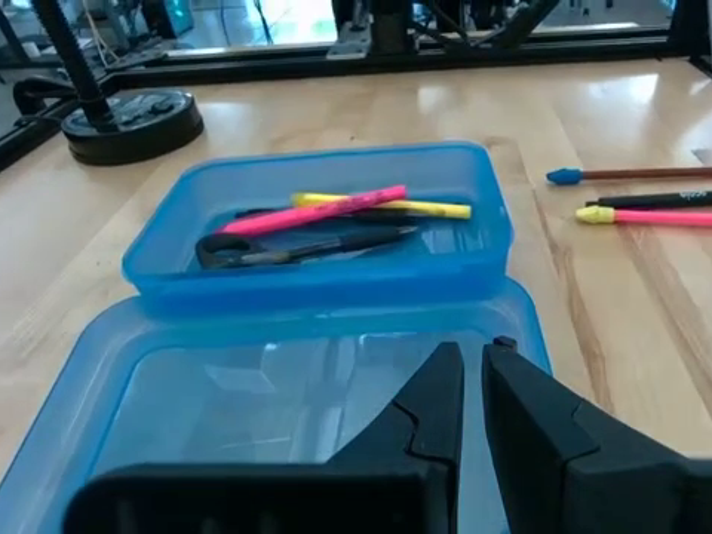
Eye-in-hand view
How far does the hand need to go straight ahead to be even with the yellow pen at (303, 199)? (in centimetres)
24.7 cm

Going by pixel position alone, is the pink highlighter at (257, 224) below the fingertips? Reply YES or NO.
NO

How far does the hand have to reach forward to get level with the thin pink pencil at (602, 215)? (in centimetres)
22.0 cm

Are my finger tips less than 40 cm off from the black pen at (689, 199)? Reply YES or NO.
YES

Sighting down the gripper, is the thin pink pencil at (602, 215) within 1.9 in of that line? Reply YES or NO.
NO

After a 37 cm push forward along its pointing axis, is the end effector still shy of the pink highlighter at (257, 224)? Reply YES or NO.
NO

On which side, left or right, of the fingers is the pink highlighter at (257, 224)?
left

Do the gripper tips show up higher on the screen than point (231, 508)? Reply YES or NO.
YES

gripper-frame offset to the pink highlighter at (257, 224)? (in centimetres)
left by 12.2 cm, then down by 2.5 cm, then forward by 22.0 cm

